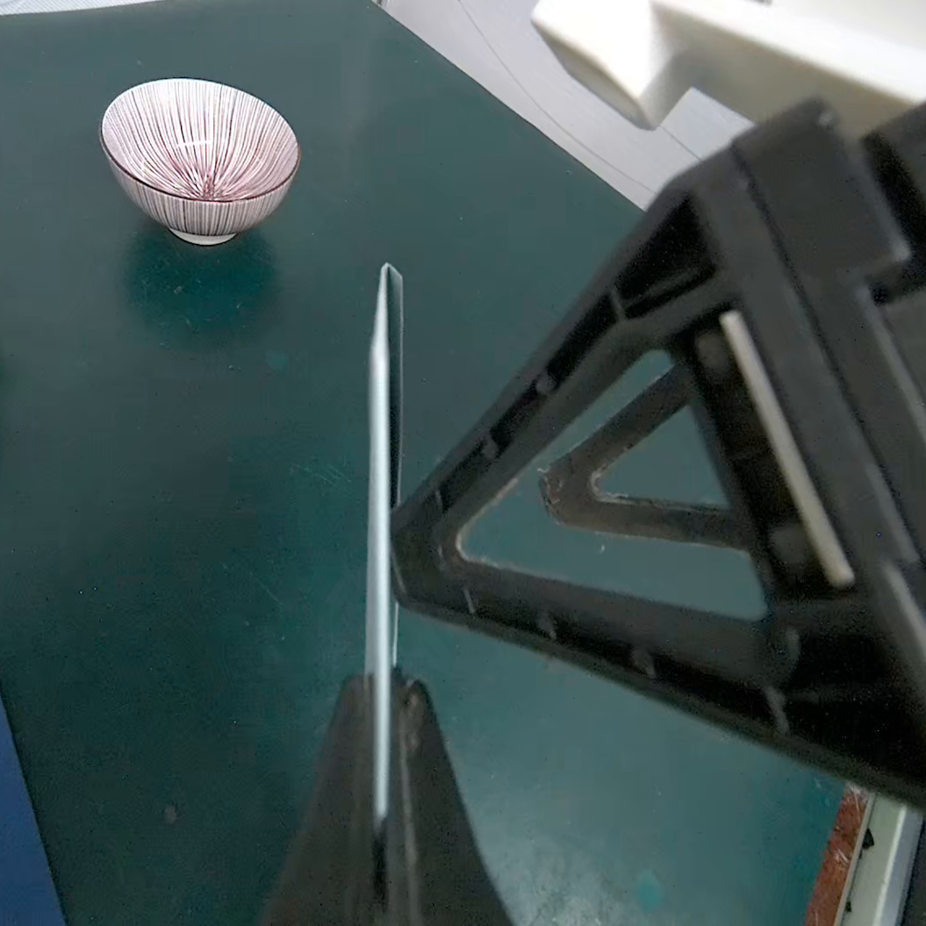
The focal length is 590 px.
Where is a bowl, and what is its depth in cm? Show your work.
Location: (200, 148)
Edges: (117, 97), (276, 207)
Apparent size = √((276 - 117)² + (207 - 97)²) = 193 px
True size ≈ 11.5 cm
Depth = focal length · true size / apparent size = 590 · 11.5 / 193 = 35.2 cm
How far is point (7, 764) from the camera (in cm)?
20.6
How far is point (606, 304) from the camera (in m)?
0.08
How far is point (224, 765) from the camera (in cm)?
22.2
